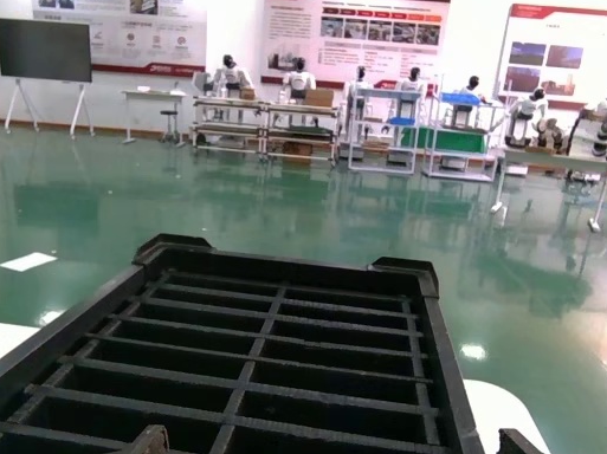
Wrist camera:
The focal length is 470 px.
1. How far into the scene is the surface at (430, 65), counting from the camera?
22.0 ft
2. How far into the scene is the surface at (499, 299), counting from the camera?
9.0 ft
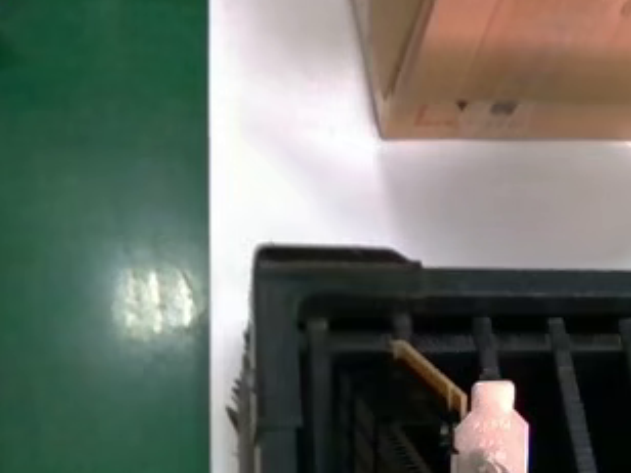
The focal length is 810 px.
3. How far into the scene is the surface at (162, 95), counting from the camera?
4.8 ft
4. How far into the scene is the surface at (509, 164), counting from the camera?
1.9 ft
